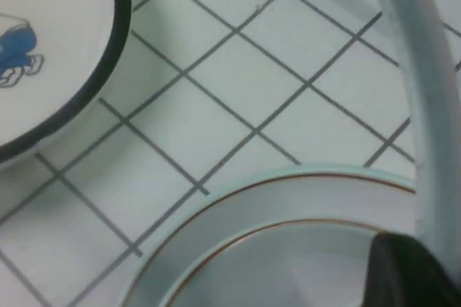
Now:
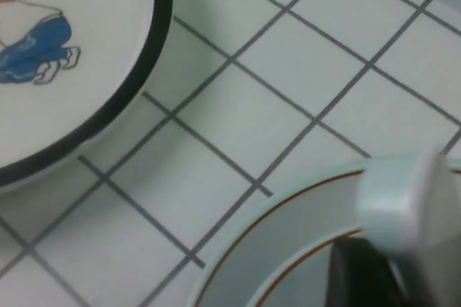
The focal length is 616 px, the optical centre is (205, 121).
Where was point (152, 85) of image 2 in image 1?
[108, 93]
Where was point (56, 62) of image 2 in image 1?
[21, 68]
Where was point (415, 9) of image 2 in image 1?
[351, 36]
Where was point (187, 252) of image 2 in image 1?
[130, 244]
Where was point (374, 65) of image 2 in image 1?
[311, 84]
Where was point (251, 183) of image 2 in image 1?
[193, 184]
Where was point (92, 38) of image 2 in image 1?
[55, 48]
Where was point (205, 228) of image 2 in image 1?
[148, 223]
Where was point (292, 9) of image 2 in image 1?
[242, 31]
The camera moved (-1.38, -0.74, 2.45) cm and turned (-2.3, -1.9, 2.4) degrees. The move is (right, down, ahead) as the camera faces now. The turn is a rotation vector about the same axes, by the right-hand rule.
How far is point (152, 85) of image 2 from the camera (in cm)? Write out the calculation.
In image 1: (108, 93)
Lens distortion: small
Without the rotation = (108, 93) rotated by (2.3, 1.9, -2.4) degrees = (127, 72)
Disparity in x = 127 - 152 = -25 px
Pixels from centre = 127 - 205 = -78 px
Depth = (focal length * move right - pixels from centre * move ahead) / disparity = (616 * (-1.38) - (-78) * 2.45) / (-25) = (-850.08 - (-191.1)) / (-25) = -658.98 / (-25) = 26.4 cm
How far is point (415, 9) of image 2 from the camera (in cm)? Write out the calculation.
In image 1: (351, 36)
Lens distortion: small
Without the rotation = (351, 36) rotated by (2.3, 1.9, -2.4) degrees = (370, 3)
Disparity in x = 370 - 415 = -45 px
Pixels from centre = 370 - 205 = 165 px
Depth = (focal length * move right - pixels from centre * move ahead) / disparity = (616 * (-1.38) - 165 * 2.45) / (-45) = (-850.08 - 404.25) / (-45) = -1254.33 / (-45) = 27.9 cm
